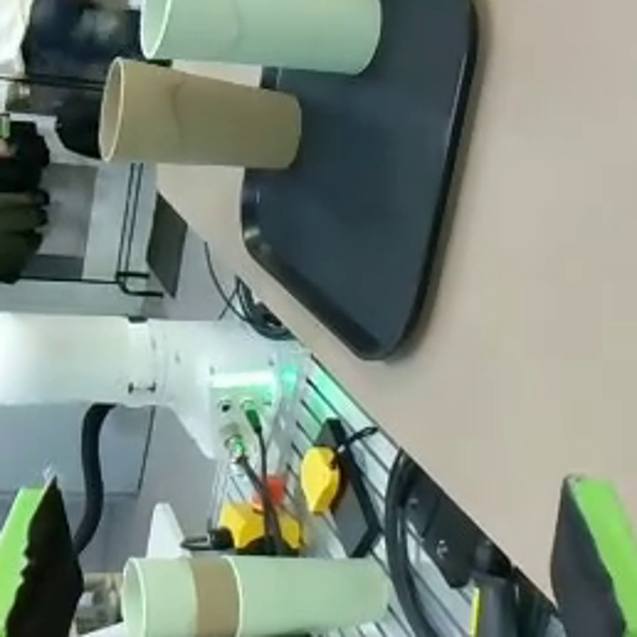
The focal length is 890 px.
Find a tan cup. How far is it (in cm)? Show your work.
Location: (164, 117)
Edges: (197, 163), (204, 77)
Size in pixels = √((204 − 197)² + (163 − 77)²) = 86 px
Real size ≈ 7.0 cm
Distance from the camera = focal length × real size / size in pixels = 890 × 7.0 / 86 = 72.4 cm
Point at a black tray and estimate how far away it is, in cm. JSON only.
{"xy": [344, 228], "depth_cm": 66.0}
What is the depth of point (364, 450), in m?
0.918
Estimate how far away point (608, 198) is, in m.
0.403
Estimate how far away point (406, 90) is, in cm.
58.4
